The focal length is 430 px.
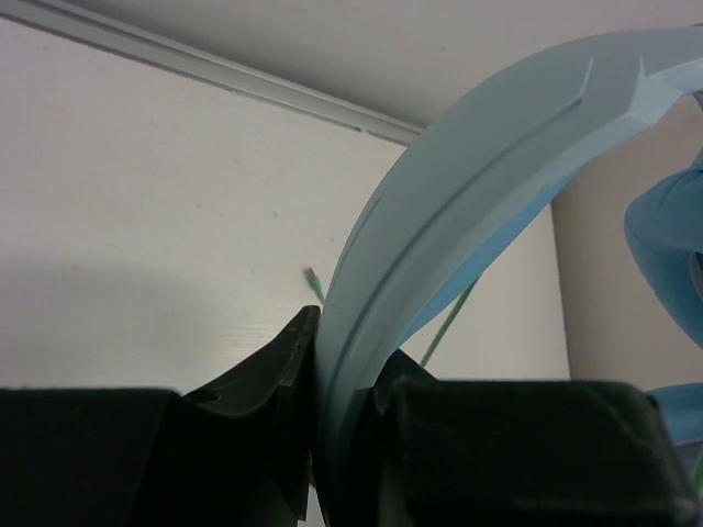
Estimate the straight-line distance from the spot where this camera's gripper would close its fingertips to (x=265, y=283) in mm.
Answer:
403

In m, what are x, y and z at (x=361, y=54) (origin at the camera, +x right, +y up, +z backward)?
(0.011, 0.304, -0.602)

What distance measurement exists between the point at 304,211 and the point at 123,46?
0.29 m

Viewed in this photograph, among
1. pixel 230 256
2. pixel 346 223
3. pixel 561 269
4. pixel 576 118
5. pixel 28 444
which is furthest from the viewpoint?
pixel 561 269

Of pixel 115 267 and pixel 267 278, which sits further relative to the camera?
pixel 267 278

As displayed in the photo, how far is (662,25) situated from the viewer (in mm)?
569

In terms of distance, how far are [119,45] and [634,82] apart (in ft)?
1.94

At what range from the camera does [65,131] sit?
0.45 meters

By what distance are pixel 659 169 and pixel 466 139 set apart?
0.92 m

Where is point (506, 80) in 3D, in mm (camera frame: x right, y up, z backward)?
(31, 38, -87)

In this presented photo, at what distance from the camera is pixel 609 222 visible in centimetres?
87.8

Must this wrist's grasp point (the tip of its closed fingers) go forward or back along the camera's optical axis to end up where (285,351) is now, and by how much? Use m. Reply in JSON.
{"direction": "back", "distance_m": 0.049}

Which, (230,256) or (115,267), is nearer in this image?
(115,267)

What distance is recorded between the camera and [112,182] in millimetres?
465

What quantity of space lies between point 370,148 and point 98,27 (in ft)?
1.25

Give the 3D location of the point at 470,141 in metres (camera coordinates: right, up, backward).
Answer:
(0.022, 0.024, -0.081)

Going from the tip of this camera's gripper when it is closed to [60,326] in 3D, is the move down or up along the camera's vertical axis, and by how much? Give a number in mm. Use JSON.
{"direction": "down", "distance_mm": 40}

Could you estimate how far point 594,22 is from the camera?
561 millimetres

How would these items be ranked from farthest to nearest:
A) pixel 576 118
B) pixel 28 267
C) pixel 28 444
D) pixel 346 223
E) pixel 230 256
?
pixel 346 223
pixel 230 256
pixel 28 267
pixel 576 118
pixel 28 444

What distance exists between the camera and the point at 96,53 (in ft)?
1.57

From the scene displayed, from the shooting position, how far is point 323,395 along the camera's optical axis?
0.295 feet

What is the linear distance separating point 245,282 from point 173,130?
20.2cm

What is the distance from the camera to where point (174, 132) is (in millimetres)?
511

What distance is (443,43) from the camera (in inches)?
23.14

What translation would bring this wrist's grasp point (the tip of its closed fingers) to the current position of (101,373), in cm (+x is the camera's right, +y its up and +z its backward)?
(-24.9, -8.9, -27.8)

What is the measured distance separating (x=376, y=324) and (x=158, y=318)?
44.4 centimetres

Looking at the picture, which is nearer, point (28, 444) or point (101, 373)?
point (28, 444)
